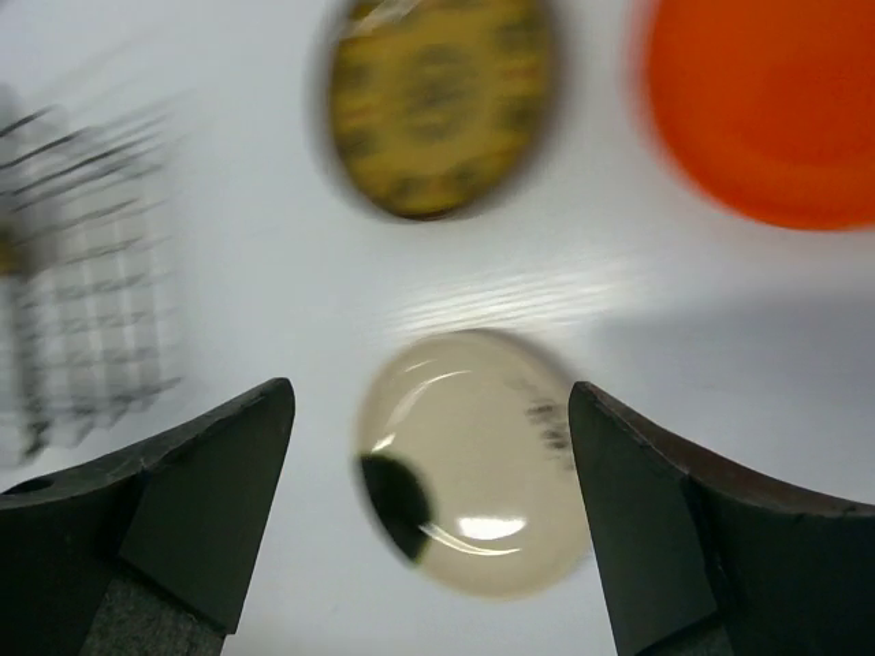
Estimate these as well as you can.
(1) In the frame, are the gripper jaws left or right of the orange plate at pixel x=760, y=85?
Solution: left
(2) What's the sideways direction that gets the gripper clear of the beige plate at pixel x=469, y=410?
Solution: left
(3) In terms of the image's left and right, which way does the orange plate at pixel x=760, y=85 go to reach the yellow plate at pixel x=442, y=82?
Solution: left
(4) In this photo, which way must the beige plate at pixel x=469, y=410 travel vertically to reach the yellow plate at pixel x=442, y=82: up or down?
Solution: up
